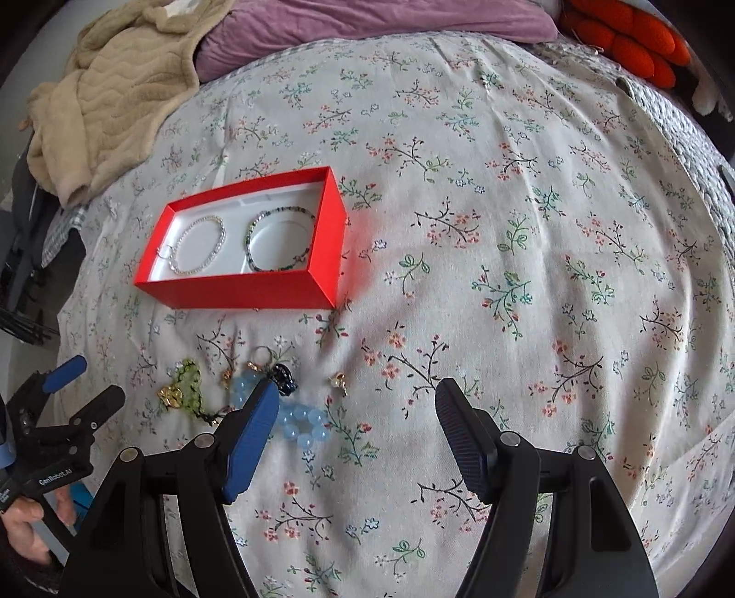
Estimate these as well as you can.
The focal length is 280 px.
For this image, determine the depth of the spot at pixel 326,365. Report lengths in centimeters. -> 19.4cm.
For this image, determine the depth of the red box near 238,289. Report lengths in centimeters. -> 18.6cm.
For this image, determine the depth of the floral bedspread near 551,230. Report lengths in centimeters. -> 18.6cm.
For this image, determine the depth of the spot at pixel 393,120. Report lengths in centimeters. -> 25.9cm.
